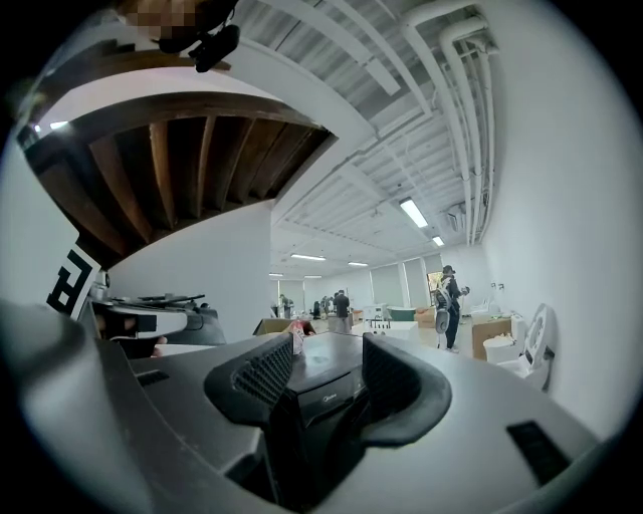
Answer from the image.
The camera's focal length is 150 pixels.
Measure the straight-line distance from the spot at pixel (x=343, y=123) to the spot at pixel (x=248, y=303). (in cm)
approx. 213.7 cm
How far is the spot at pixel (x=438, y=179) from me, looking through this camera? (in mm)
approx. 1913 mm
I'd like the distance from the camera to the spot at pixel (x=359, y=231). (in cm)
approx. 368.6 cm
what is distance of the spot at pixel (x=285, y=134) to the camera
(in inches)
approx. 42.2 in
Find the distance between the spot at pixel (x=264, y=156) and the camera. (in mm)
approx. 1142 mm
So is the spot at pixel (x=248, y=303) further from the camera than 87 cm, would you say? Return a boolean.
true
